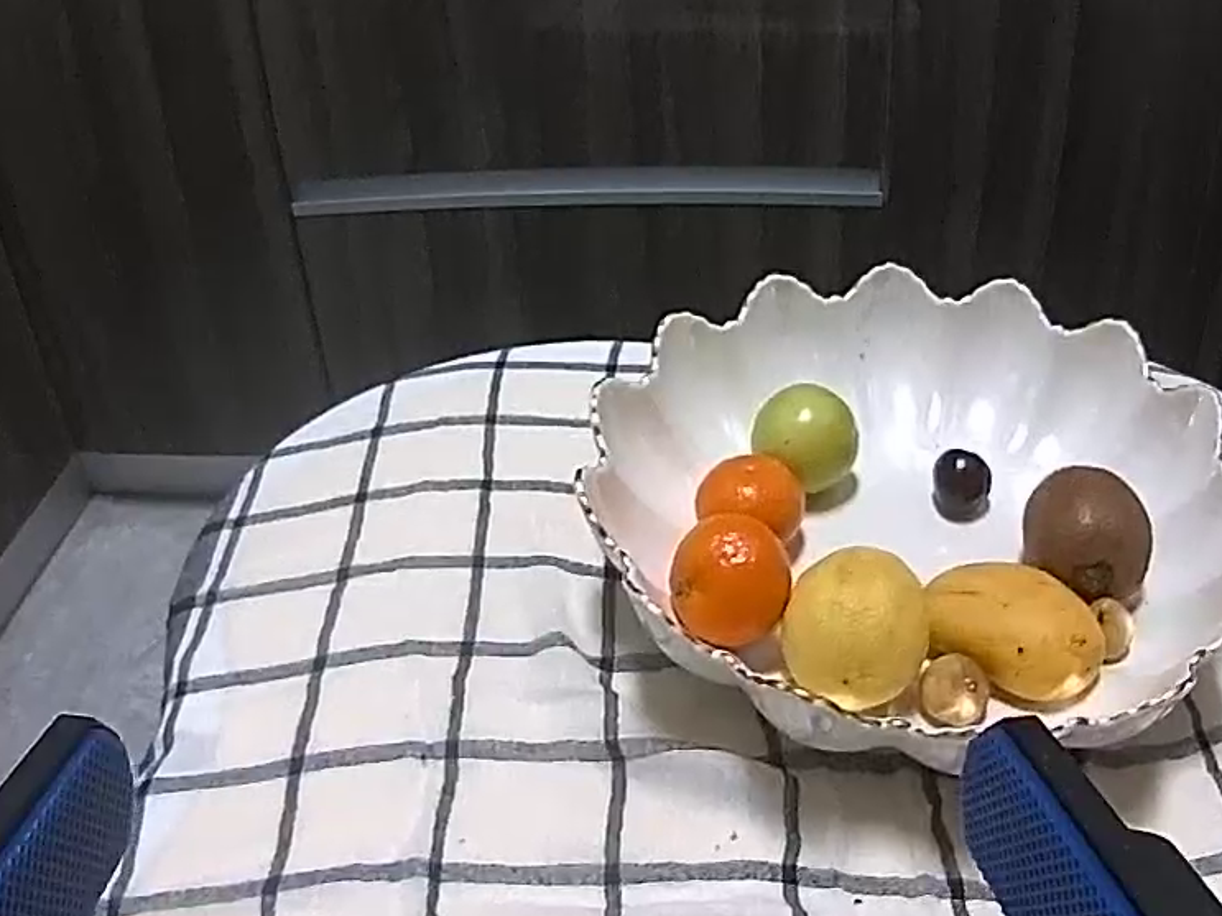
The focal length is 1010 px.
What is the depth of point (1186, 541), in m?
0.368
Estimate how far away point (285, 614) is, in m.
0.433
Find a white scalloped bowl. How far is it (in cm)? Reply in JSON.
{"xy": [1184, 456], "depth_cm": 38.7}
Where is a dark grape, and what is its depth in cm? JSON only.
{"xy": [962, 481], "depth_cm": 42.7}
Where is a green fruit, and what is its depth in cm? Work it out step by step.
Position in the image: (806, 434)
Edge pixels: (768, 400), (852, 474)
Span in the image = √((852 - 768)² + (474 - 400)²) = 112 px
Physical span ≈ 5.1 cm
Distance = focal length × physical span / span in the image = 1010 × 5.1 / 112 = 46.0 cm
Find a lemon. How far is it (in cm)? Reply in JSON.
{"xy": [856, 629], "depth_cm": 33.0}
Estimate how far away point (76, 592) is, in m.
1.149
